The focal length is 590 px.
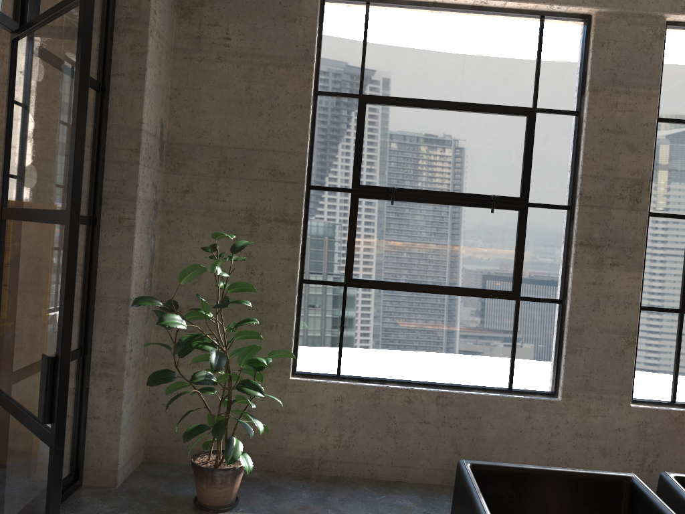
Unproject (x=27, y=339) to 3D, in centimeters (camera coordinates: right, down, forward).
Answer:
(-119, 31, 223)

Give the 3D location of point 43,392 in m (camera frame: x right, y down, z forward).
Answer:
(-1.01, 0.46, 2.00)

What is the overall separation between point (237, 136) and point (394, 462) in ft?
7.78

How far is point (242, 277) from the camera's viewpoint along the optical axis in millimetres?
3888

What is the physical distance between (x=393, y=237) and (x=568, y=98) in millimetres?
1479

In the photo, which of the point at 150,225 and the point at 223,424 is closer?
the point at 223,424

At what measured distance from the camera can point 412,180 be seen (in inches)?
155

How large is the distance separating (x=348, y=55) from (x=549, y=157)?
1495 mm

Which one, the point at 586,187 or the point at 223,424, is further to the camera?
the point at 586,187

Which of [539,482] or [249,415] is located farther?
[249,415]

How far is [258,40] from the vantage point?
3.85 m

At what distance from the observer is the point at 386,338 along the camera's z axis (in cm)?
396

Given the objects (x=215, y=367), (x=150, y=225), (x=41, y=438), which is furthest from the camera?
(x=150, y=225)

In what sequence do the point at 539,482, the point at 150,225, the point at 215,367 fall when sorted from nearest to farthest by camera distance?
the point at 539,482, the point at 215,367, the point at 150,225

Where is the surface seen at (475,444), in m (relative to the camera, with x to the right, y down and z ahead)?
(0.87, 1.23, 3.91)

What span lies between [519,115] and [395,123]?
2.70ft

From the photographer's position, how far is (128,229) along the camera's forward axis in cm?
345

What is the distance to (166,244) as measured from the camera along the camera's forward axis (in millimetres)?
3887

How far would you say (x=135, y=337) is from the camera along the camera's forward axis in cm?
359

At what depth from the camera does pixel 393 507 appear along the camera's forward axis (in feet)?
11.5

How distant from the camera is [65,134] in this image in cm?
204

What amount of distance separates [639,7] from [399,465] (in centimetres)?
333

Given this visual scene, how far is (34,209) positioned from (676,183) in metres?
3.79
